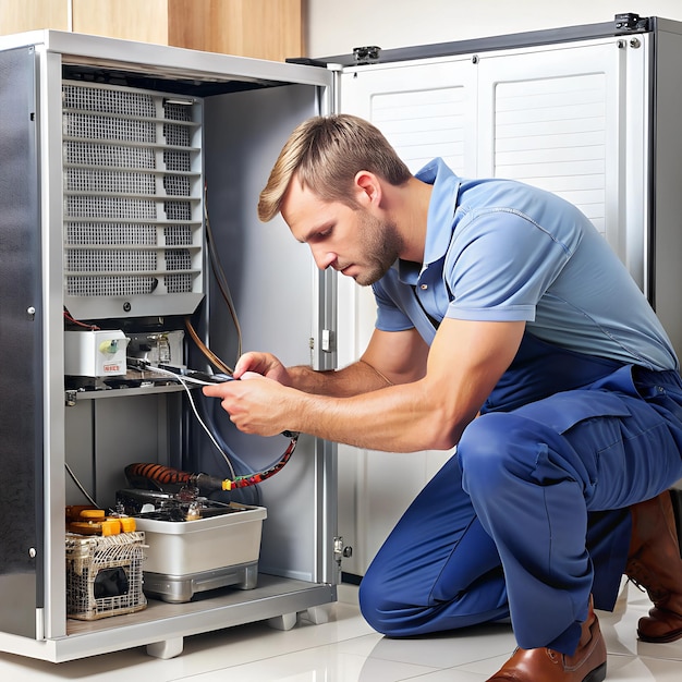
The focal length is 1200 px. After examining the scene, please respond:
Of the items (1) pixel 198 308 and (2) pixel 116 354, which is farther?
(1) pixel 198 308

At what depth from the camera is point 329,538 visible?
264 centimetres

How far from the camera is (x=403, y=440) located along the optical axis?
6.85 feet

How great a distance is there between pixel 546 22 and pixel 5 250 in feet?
4.97

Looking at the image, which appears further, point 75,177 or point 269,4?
point 269,4

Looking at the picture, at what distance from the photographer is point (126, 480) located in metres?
2.80

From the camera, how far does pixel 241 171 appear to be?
2.77 metres

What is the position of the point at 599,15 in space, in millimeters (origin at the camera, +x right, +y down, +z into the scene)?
(629, -791, 2908)

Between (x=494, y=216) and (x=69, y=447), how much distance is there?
3.85ft

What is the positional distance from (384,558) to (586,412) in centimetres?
65

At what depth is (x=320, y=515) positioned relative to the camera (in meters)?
2.64

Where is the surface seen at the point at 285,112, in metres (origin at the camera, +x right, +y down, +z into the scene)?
(-0.12, -0.51, 2.67)

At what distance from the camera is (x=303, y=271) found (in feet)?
8.74

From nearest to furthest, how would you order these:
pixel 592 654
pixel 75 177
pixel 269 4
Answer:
1. pixel 592 654
2. pixel 75 177
3. pixel 269 4

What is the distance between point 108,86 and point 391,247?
2.40 feet

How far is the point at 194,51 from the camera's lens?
7.66 feet

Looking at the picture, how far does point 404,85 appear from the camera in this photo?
266 centimetres

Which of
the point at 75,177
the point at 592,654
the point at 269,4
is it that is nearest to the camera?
the point at 592,654

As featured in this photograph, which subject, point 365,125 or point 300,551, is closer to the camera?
point 365,125

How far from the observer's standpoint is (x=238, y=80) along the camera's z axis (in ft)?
8.03

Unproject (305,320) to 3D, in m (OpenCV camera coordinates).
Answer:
(-0.08, -0.04, 2.67)

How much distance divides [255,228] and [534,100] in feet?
2.30

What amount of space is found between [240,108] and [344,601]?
3.82ft
